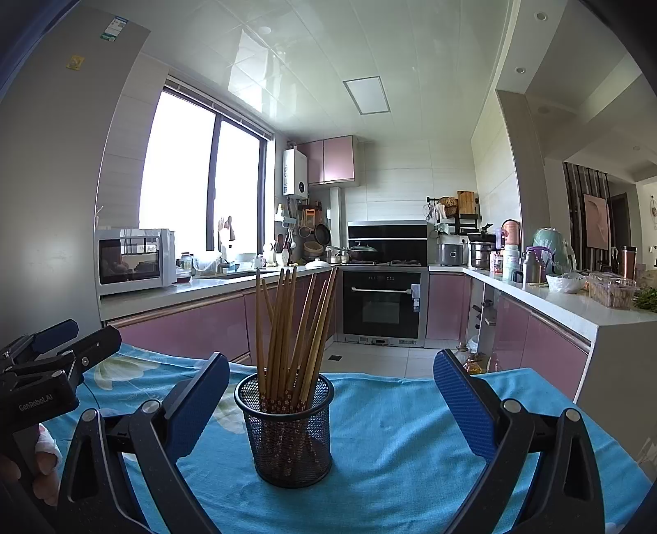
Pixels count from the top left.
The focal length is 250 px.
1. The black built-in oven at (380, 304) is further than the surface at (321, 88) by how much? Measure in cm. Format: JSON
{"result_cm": 75}
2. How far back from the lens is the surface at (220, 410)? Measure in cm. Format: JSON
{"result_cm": 30}
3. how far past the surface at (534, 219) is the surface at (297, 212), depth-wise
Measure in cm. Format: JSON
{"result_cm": 154}
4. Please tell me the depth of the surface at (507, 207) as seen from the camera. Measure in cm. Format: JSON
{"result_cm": 149}
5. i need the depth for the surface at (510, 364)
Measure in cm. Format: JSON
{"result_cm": 82}
